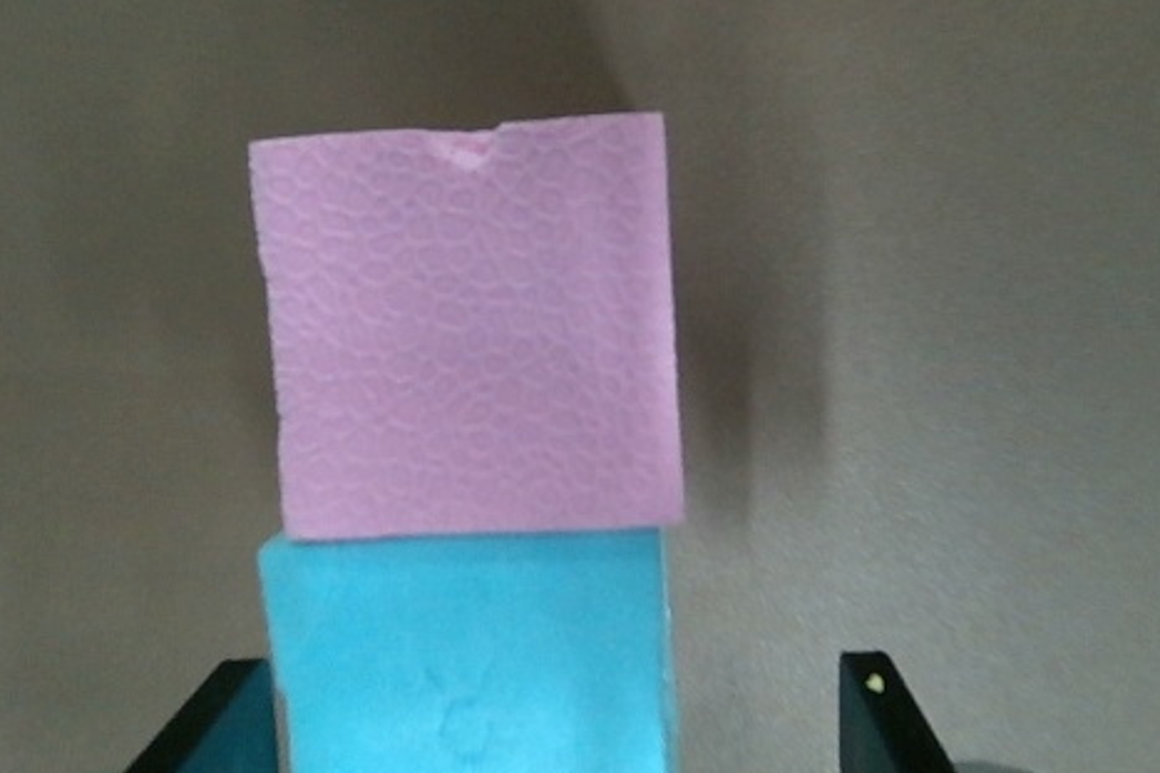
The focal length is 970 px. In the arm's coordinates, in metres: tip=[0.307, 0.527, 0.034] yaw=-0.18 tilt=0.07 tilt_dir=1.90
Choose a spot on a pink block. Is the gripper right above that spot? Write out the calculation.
Pink block: at (470, 282)
Spot straight below the gripper: (558, 667)
Offset right in the image ≈ -0.010 m
Offset up in the image ≈ 0.066 m
Image right, in the arm's axes = (cos(yaw), sin(yaw)) = (cos(-0.18), sin(-0.18)) = (0.984, -0.179)
Image up, in the arm's axes = (-sin(yaw), cos(yaw)) = (0.179, 0.984)
Move = offset right × image right + offset up × image up = -0.010 × (0.984, -0.179) + 0.066 × (0.179, 0.984) = (0.002, 0.067) m
Goal = tip + move = (0.307, 0.527) + (0.002, 0.067) = (0.309, 0.594) m
Length of the move = √(0.002² + 0.067²) = 0.067 m
Lined up (within 0.02 m)? 0.067 ≥ 0.02, so no
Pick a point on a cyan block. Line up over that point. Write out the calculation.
Cyan block: at (475, 684)
Spot straight below the gripper: (558, 667)
Offset right in the image ≈ -0.010 m
Offset up in the image ≈ 0.006 m
Image right, in the arm's axes = (cos(yaw), sin(yaw)) = (cos(-0.18), sin(-0.18)) = (0.984, -0.179)
Image up, in the arm's axes = (-sin(yaw), cos(yaw)) = (0.179, 0.984)
Move = offset right × image right + offset up × image up = -0.010 × (0.984, -0.179) + 0.006 × (0.179, 0.984) = (-0.009, 0.008) m
Goal = tip + move = (0.307, 0.527) + (-0.009, 0.008) = (0.298, 0.535) m
Length of the move = √((-0.009)² + 0.008²) = 0.012 m
Lined up before moving (within 0.02 m)? 0.012 < 0.02, so yes
